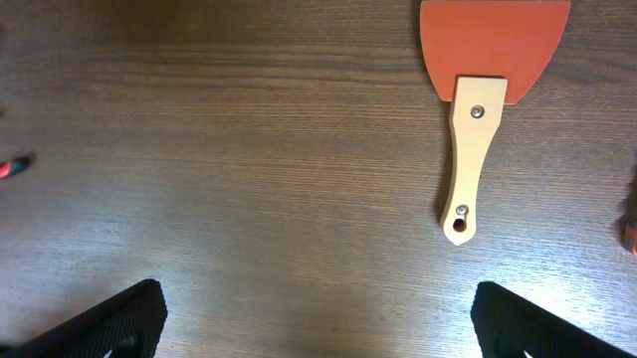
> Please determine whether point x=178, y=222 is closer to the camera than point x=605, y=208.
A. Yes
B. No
B. No
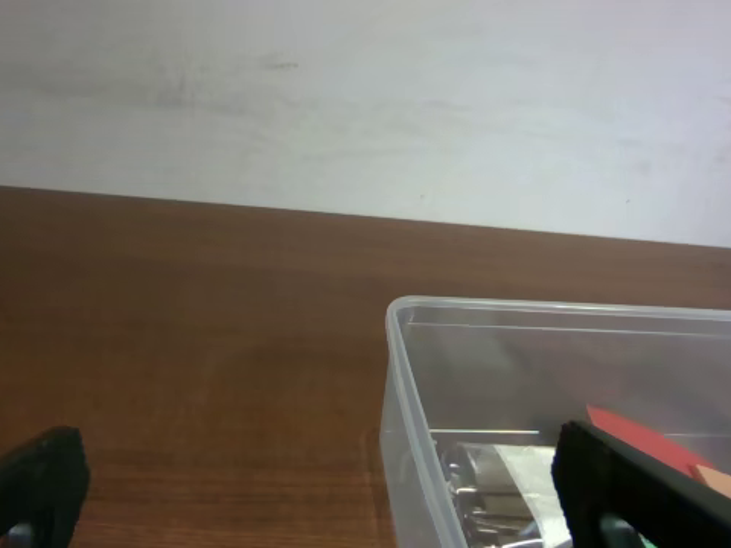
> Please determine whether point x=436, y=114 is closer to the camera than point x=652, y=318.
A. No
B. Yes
A. No
